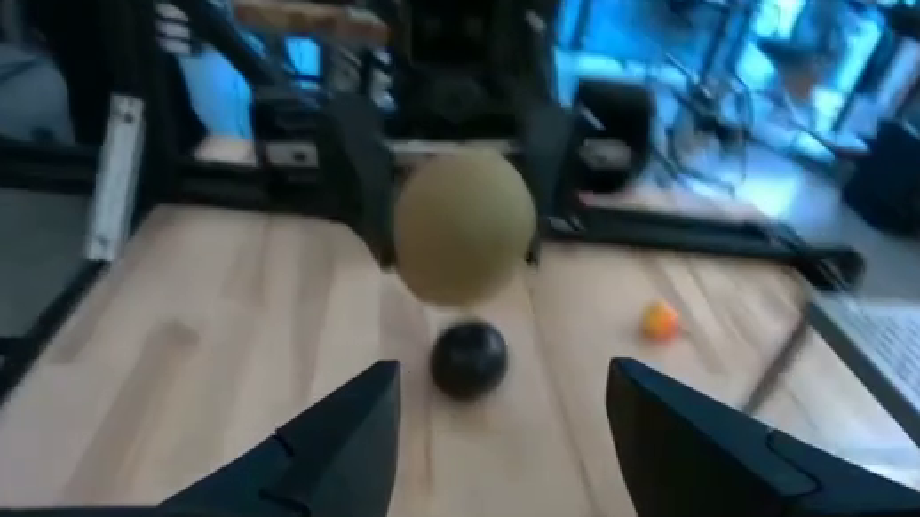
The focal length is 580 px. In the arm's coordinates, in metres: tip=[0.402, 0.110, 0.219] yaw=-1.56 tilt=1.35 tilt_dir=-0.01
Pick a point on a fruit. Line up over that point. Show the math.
Fruit: at (464, 224)
Spot straight below the gripper: below the image
Error right in the image ≈ -0.010 m
Error up in the image ≈ 0.087 m
Image right, in the arm's axes = (cos(yaw), sin(yaw)) = (cos(-1.56), sin(-1.56)) = (0.011, -1.000)
Image up, in the arm's axes = (-sin(yaw), cos(yaw)) = (1.000, 0.011)
Move = error right × image right + error up × image up = -0.010 × (0.011, -1.000) + 0.087 × (1.000, 0.011) = (0.087, 0.011) m
Target = tip + move = (0.402, 0.110) + (0.087, 0.011) = (0.489, 0.121) m
Length of the move = √(0.087² + 0.011²) = 0.088 m
Lined up before the move (within 0.02 m)? 0.088 ≥ 0.02, so no
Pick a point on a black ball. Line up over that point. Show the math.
Black ball: at (469, 359)
Spot straight below the gripper: below the image
Error right in the image ≈ 0.011 m
Error up in the image ≈ 0.233 m
Image right, in the arm's axes = (cos(yaw), sin(yaw)) = (cos(-1.56), sin(-1.56)) = (0.011, -1.000)
Image up, in the arm's axes = (-sin(yaw), cos(yaw)) = (1.000, 0.011)
Move = error right × image right + error up × image up = 0.011 × (0.011, -1.000) + 0.233 × (1.000, 0.011) = (0.233, -0.008) m
Target = tip + move = (0.402, 0.110) + (0.233, -0.008) = (0.635, 0.102) m
Length of the move = √(0.233² + (-0.008)²) = 0.233 m
Lined up before the move (within 0.02 m)? 0.233 ≥ 0.02, so no
